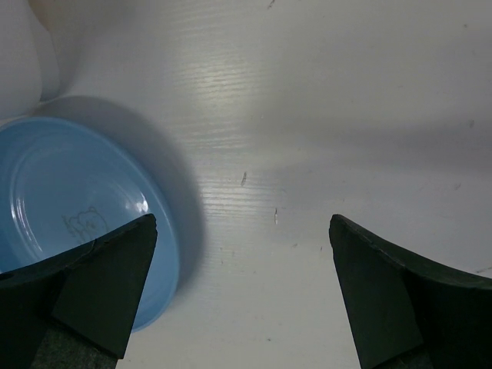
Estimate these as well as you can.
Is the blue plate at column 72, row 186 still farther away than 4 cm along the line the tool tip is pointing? Yes.
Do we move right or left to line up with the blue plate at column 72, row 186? Left.
